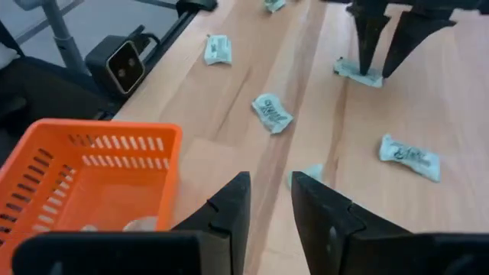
Swinging the camera right or left would put the small white sachet at (x=416, y=157) farther from the centre of view. Which is it?
Answer: Left.
Where should a robot be, right or left of the orange basket at (x=89, y=172), to pull it away from the side edge of the picture it's nearest?
Answer: Right.
If this photo were flipped horizontally, which side would the orange basket at (x=89, y=172) be on, left or right?
Answer: Right.
